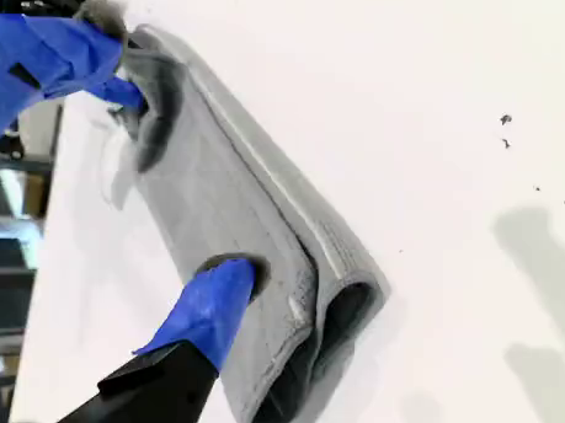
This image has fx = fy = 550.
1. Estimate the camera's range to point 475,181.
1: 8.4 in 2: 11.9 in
1
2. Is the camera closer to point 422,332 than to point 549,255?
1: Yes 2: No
2
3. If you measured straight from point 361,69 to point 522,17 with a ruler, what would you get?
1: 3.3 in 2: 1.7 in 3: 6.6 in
1
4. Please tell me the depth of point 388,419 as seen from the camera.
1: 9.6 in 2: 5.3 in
1
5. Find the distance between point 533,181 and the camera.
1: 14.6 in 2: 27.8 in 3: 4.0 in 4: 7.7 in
4
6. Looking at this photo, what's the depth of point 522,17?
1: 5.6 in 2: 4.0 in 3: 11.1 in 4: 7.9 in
4
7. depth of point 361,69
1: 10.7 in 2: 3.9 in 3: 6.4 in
1
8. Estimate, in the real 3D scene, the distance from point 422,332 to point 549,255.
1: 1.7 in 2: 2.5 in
2
